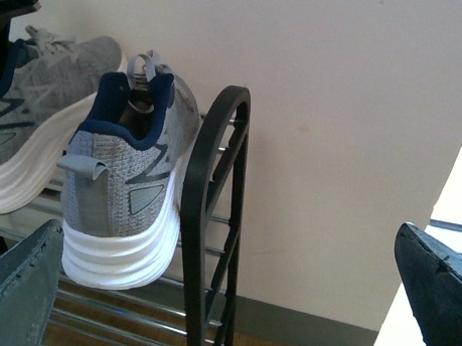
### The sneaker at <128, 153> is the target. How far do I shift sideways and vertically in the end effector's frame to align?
51 millimeters to the left, 62 millimeters down.

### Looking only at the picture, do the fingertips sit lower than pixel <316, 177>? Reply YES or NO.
YES.

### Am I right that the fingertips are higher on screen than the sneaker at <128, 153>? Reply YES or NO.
NO.

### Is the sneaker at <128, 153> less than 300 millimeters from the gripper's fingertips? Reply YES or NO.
YES.

